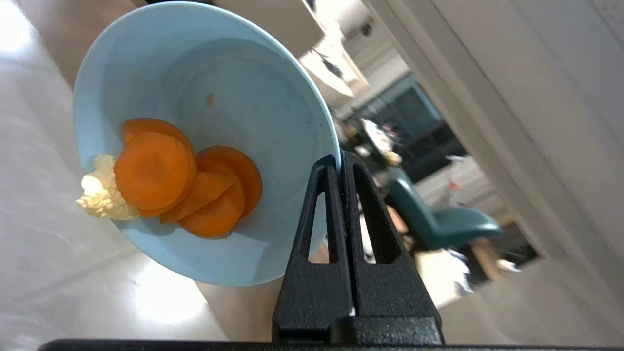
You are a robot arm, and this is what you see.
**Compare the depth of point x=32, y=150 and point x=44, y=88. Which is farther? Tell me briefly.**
Point x=44, y=88 is deeper.

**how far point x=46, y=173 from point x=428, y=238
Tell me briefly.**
About 130.9 centimetres apart.

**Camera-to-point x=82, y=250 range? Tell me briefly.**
The depth is 75.7 centimetres.

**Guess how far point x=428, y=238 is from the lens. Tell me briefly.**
I'd say 133.1 centimetres.

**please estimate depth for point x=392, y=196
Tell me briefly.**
About 129.9 centimetres from the camera.

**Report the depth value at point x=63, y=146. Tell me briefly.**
I'd estimate 87.7 centimetres.

